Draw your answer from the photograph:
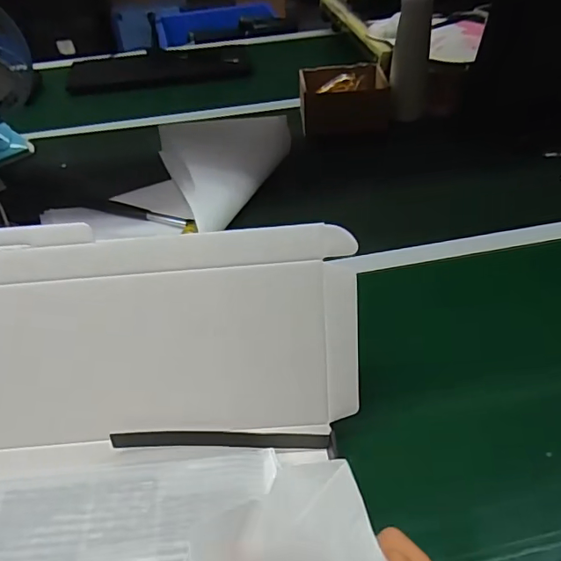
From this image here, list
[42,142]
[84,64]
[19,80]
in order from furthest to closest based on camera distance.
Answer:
[84,64] > [42,142] > [19,80]

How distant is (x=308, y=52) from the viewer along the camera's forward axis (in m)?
1.233

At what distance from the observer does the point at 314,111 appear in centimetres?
93.2

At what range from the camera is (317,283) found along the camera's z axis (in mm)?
419

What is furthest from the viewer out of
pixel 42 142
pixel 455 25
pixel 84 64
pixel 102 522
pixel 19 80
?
pixel 84 64

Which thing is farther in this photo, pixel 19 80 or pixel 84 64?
pixel 84 64

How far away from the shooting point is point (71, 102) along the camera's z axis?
1.170 meters

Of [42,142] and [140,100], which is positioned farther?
[140,100]

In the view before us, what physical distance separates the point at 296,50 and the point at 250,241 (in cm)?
96.9

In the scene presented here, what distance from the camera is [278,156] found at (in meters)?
0.834

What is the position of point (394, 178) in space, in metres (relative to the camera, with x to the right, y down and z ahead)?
(0.207, -0.185, 0.909)

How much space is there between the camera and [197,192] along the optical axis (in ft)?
2.181

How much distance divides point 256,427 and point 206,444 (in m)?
0.049

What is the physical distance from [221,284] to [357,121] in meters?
0.596

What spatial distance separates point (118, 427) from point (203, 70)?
3.128 feet

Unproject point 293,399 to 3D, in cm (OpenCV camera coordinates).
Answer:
(1.2, 11.2, 47.1)

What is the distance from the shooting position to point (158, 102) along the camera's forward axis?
119.6 cm

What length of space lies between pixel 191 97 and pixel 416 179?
24.40 inches

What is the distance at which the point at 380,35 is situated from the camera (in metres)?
1.005

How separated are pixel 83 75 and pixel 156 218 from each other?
0.628 m

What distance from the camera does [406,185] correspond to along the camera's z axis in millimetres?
900

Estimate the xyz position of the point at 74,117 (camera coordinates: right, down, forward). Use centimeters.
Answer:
(-48.8, -38.6, 118.2)

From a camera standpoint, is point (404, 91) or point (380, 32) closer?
point (404, 91)
